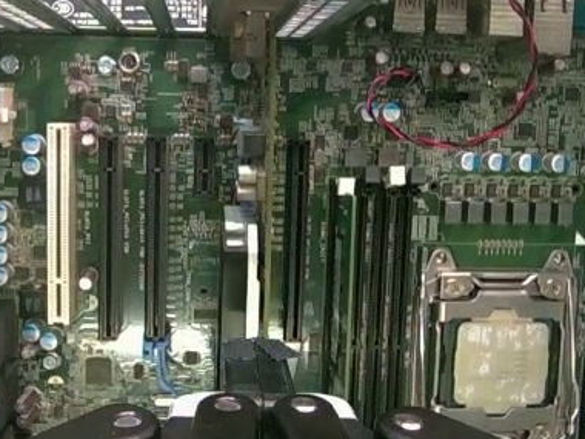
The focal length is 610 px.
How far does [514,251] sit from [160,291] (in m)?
0.16

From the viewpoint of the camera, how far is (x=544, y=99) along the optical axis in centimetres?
28.2

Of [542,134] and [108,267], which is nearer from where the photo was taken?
[108,267]

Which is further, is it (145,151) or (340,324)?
(340,324)

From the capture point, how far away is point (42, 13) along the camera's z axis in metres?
0.20

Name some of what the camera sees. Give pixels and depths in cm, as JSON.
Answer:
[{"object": "gpu", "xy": [244, 251], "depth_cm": 20.0}, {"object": "CPU socket", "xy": [502, 351], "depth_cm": 29.2}, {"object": "motherboard", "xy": [173, 99], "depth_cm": 25.9}]

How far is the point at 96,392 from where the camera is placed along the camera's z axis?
10.79 inches

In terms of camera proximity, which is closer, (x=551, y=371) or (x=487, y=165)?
(x=487, y=165)

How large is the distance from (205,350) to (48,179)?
0.340 feet

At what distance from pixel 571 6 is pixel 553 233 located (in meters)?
0.10

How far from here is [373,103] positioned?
269mm

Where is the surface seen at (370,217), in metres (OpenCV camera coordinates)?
(0.034, -0.001, 0.278)

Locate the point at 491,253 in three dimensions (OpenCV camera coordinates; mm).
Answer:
(90, 15, 290)

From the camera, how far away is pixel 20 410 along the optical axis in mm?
265

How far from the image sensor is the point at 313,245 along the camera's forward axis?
0.907 ft

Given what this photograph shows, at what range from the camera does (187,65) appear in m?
0.26

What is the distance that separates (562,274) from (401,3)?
0.15m

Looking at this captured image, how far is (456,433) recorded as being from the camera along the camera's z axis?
0.346ft
